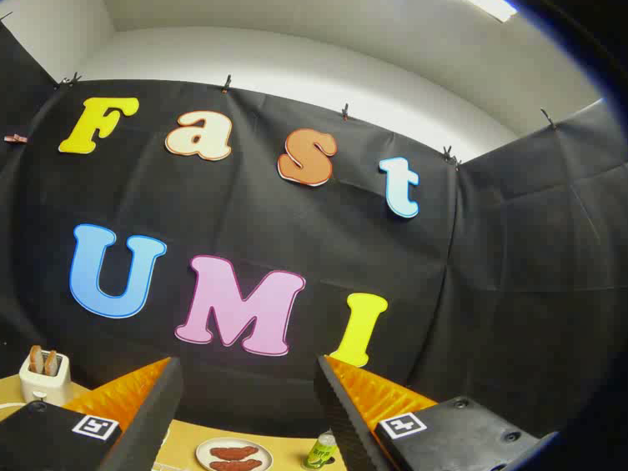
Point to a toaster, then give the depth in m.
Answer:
(42, 383), 0.275 m

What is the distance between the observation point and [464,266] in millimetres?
976

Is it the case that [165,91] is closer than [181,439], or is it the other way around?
[181,439]

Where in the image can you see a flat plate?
(234, 457)

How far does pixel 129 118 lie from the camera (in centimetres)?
76.4

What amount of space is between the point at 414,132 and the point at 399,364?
1225 mm

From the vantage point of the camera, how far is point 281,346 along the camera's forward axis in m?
0.766

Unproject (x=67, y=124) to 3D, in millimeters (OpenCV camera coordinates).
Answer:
(-948, -556, 672)

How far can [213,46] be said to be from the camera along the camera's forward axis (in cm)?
112.3

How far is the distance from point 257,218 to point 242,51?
118.7cm

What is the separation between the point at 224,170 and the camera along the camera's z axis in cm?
82.8

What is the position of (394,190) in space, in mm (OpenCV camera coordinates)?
(311, -195, 1004)

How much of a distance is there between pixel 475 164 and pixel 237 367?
4.511 feet

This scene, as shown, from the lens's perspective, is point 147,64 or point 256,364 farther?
point 147,64

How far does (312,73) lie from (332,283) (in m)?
1.203

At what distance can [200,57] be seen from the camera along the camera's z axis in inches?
42.47

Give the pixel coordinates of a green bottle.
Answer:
[321, 450]

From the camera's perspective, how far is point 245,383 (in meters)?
0.698

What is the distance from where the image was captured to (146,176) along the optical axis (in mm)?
740
